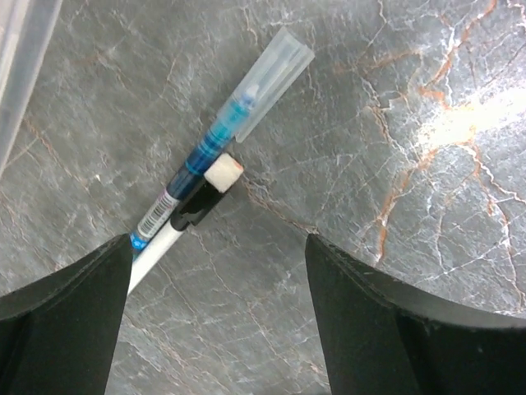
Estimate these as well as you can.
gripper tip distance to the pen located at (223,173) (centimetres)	2.9
